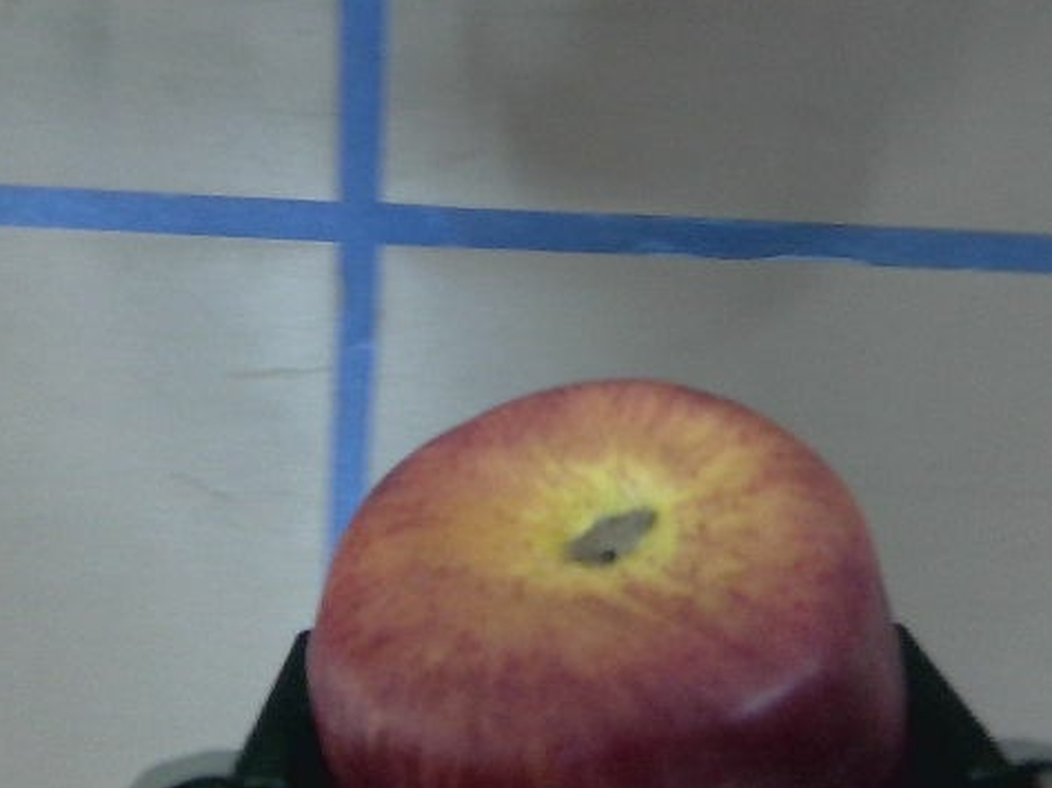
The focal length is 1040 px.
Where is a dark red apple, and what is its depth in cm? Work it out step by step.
Pixel: (607, 613)
Edge pixels: (322, 602), (886, 602)
Size in pixels = 886 - 322 = 564 px
Actual size ~ 7.4 cm
Depth = focal length * actual size / size in pixels = 1040 * 7.4 / 564 = 13.6 cm
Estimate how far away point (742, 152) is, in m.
0.228
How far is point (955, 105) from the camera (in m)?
0.225
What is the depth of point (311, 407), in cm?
25.5
